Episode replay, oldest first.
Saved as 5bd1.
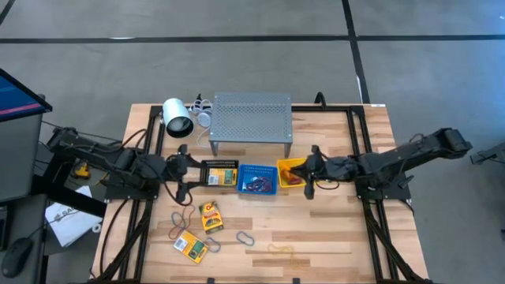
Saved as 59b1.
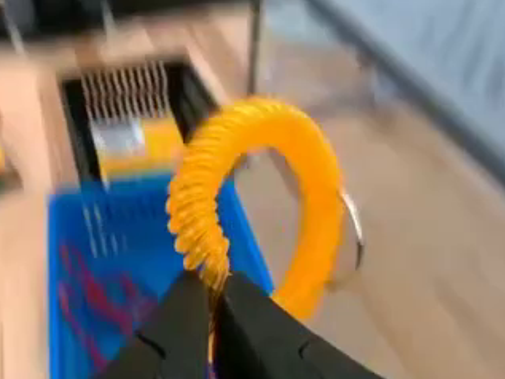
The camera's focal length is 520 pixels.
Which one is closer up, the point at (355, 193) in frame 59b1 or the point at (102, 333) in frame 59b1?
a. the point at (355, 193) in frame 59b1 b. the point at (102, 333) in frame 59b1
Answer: b
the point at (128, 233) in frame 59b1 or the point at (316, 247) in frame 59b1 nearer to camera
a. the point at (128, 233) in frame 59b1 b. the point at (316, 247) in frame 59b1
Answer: b
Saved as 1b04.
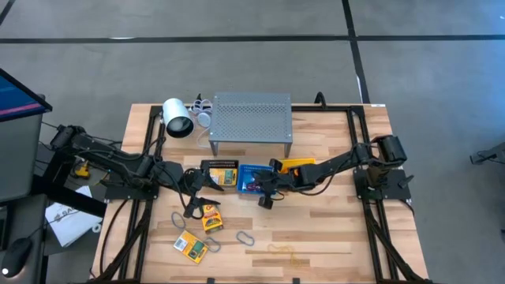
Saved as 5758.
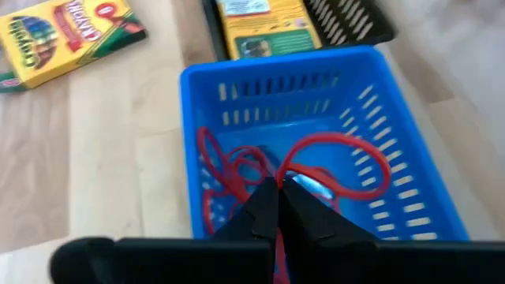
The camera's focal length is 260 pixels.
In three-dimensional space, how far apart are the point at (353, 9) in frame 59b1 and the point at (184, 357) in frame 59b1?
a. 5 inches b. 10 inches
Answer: b
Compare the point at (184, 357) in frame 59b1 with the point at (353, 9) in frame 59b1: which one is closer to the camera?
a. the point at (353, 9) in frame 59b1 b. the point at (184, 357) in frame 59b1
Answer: b
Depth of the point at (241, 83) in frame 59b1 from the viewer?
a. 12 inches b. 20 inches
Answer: b
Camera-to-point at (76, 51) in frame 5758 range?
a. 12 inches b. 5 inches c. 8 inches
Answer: c
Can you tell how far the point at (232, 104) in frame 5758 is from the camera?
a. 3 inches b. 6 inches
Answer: b
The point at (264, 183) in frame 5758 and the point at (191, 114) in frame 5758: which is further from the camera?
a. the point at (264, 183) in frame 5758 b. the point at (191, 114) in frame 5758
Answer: b
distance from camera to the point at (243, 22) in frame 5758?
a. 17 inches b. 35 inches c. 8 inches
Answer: c
